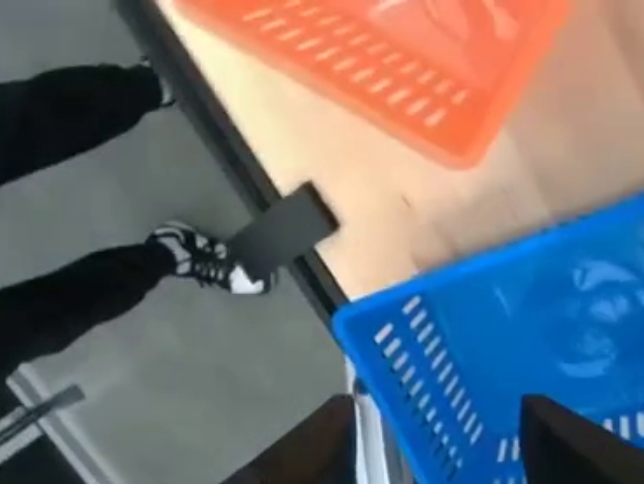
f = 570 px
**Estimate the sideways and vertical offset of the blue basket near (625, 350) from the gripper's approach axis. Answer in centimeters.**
Move 8.8 cm to the right and 4.1 cm down.

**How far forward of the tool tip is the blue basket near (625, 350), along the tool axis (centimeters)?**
12.2 cm or so.

